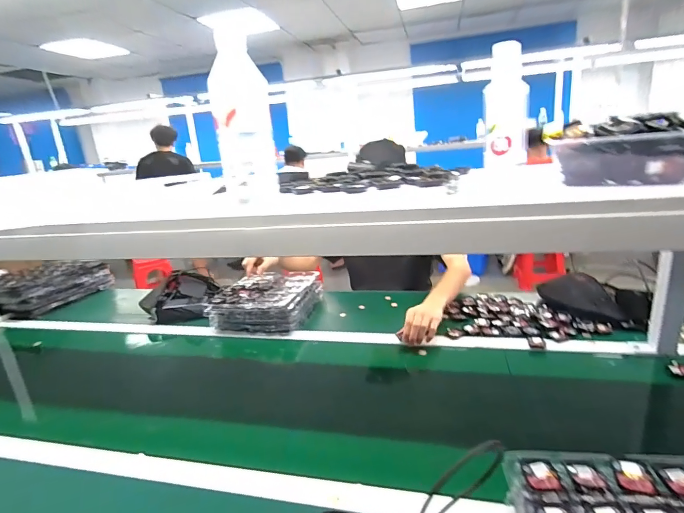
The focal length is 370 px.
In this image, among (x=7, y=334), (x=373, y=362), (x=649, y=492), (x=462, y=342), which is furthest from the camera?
(x=7, y=334)

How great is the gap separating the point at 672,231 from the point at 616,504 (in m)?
0.57

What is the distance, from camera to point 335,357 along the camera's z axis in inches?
41.13

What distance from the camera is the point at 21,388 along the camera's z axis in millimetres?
1382

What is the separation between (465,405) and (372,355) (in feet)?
0.93

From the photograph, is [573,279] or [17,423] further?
[17,423]

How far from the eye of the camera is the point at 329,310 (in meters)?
1.16

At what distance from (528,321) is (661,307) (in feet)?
0.90

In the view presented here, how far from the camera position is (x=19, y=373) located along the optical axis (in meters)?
1.37

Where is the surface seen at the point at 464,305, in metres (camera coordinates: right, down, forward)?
(0.362, 0.141, 1.079)

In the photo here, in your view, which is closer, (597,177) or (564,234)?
(597,177)

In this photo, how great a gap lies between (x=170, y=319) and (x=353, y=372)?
1.917 ft

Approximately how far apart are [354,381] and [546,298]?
0.59 meters

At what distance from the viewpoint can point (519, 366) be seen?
32.57 inches

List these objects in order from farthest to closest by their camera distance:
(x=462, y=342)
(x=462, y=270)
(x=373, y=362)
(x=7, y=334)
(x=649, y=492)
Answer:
(x=7, y=334) > (x=462, y=270) > (x=373, y=362) > (x=462, y=342) > (x=649, y=492)

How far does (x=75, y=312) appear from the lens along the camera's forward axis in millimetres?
1450

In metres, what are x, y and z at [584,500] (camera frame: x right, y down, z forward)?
(0.279, 0.279, 0.423)

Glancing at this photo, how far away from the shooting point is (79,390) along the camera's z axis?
1469 mm

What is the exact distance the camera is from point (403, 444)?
637mm

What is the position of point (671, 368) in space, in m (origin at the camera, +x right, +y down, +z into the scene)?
(0.679, 0.229, 0.746)

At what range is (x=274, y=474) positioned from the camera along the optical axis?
0.61 meters

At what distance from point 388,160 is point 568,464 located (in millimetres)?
1017
